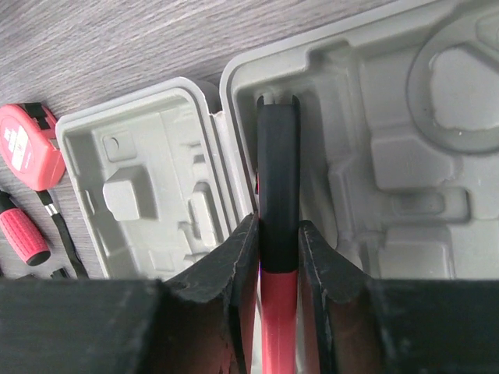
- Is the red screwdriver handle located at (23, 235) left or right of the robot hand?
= left
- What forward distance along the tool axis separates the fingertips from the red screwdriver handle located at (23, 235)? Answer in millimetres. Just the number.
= 70
